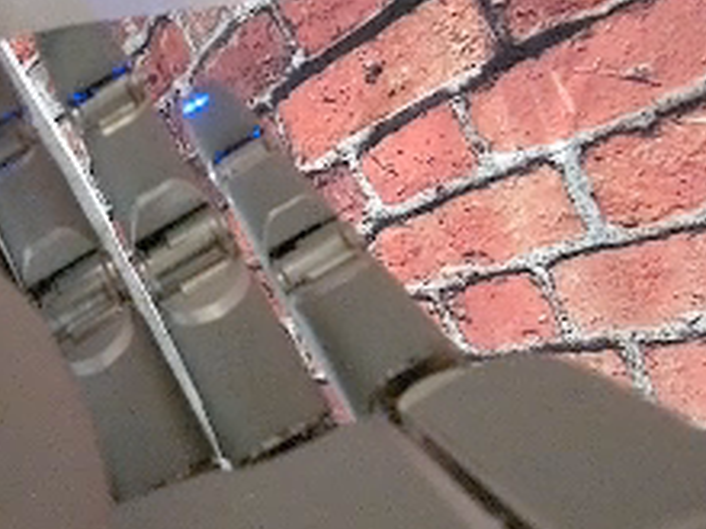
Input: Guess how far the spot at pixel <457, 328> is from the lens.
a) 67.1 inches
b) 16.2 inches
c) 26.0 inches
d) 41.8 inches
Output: c)
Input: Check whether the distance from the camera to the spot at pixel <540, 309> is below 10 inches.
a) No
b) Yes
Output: a)
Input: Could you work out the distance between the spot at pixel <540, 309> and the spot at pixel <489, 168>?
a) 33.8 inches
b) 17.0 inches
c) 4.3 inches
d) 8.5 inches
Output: c)
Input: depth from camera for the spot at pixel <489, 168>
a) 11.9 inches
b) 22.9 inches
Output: b)
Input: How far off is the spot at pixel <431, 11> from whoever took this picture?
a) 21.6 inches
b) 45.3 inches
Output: a)
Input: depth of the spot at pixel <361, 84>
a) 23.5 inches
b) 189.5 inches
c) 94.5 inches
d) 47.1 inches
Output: a)
